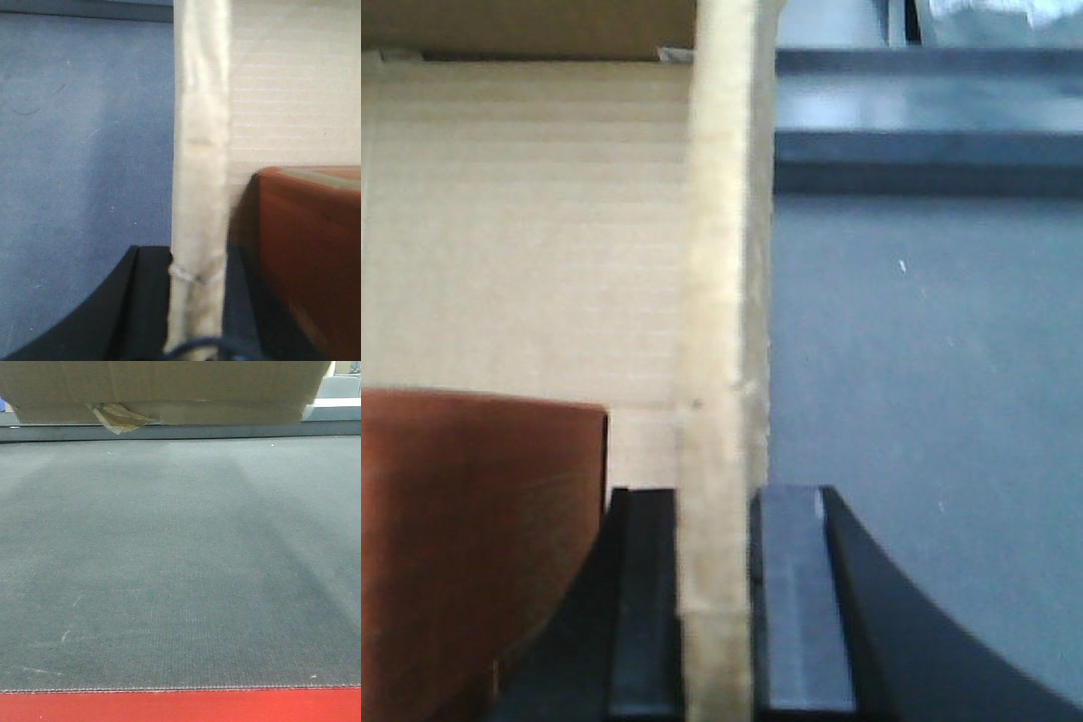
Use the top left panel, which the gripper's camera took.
The smaller red-brown box seen at 333,263 is how far from the camera?
A) 22.2 centimeters
B) 14.0 centimeters

B

The spot at pixel 180,328 is how far from the camera?
A) 12.7 centimeters
B) 4.7 centimeters
C) 20.7 centimeters
D) 7.7 centimeters

D

The spot at pixel 244,23 is how far from the camera?
A) 42.1 centimeters
B) 15.0 centimeters
C) 25.1 centimeters
D) 70.5 centimeters

C

The spot at pixel 53,280 is how far from the camera?
A) 49.8 centimeters
B) 118.9 centimeters
C) 183.6 centimeters
D) 77.0 centimeters

A

The spot at pixel 42,199 is how far from the camera?
A) 128.8 centimeters
B) 83.8 centimeters
C) 35.5 centimeters
D) 54.5 centimeters

D

The spot at pixel 222,85 is how far from the camera?
A) 8.2 centimeters
B) 4.8 centimeters

A

I'd like the distance from the camera to the spot at pixel 348,113.
A) 26.4 centimeters
B) 13.6 centimeters
C) 7.0 centimeters

A

